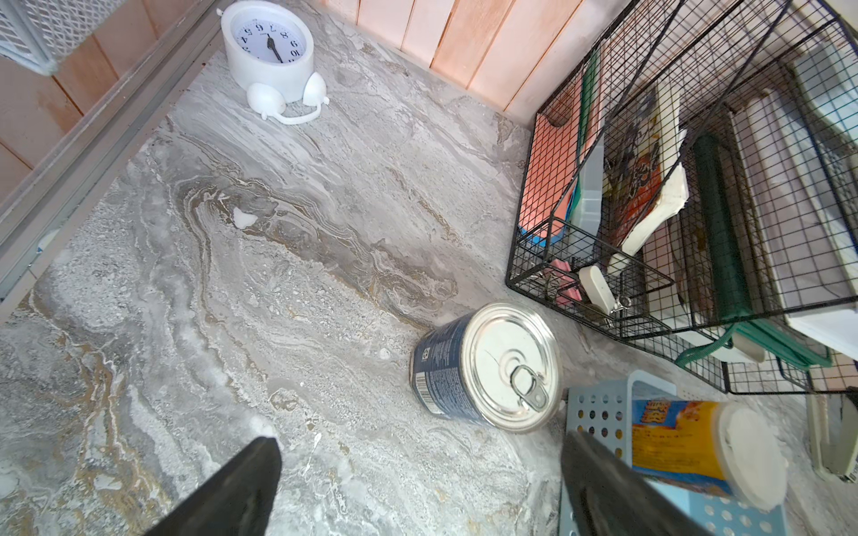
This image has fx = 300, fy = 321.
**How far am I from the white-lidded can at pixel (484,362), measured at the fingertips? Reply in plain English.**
Distance from the claw tips to the white-lidded can at pixel (484,362) is estimated at 4.8 inches.

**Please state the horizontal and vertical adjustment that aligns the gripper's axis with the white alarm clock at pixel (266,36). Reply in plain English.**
To point right at the white alarm clock at pixel (266,36), I need to shift 6.5 inches left and 6.1 inches up.

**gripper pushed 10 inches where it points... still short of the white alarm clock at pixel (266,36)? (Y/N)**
Y.

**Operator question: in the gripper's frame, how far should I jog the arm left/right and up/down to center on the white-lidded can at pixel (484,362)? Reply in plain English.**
To center the white-lidded can at pixel (484,362) on the tool axis, the gripper moves 1.7 inches right and 2.2 inches down.

